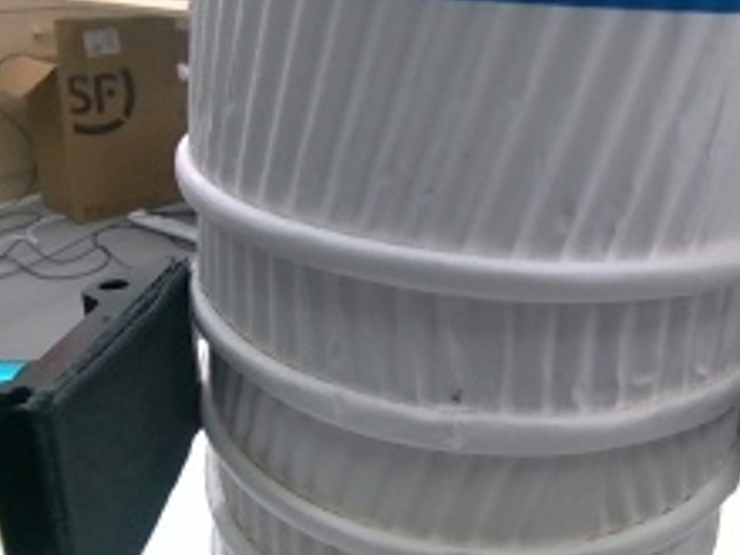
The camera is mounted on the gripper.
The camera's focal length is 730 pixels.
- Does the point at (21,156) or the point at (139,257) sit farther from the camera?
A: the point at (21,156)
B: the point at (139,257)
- A
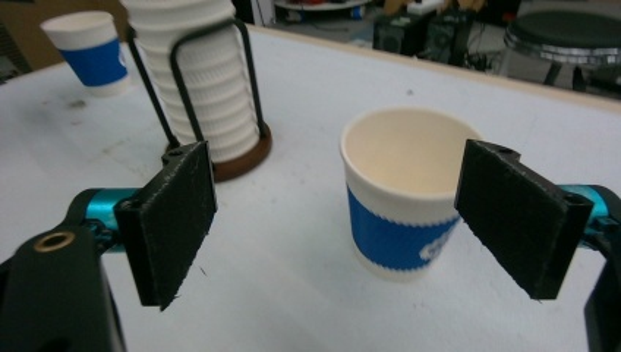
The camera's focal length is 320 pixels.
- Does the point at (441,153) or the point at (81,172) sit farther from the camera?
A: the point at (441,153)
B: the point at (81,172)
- B
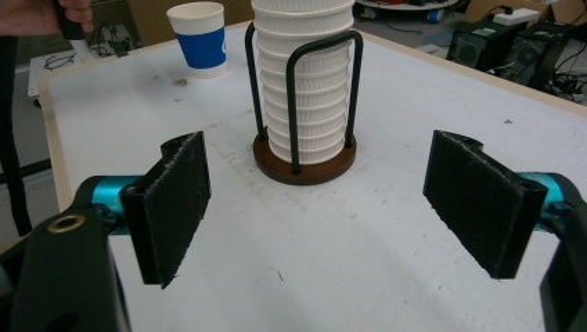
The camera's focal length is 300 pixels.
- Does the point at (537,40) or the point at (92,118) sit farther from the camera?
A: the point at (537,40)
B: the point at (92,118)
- A
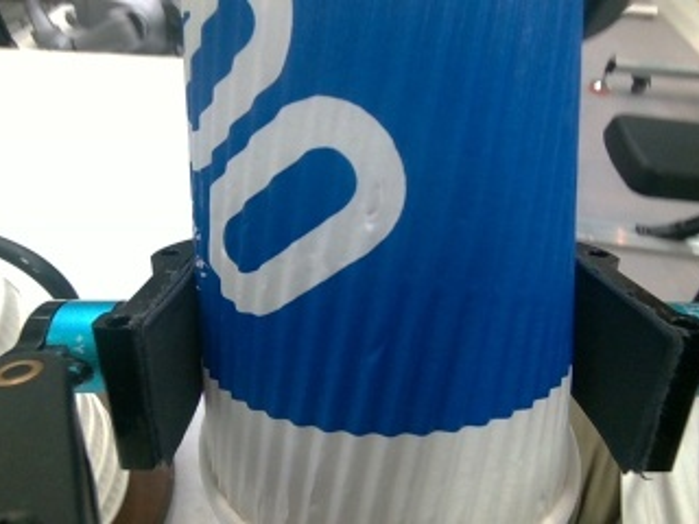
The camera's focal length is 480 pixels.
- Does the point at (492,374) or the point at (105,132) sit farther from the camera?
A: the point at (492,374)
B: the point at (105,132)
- B
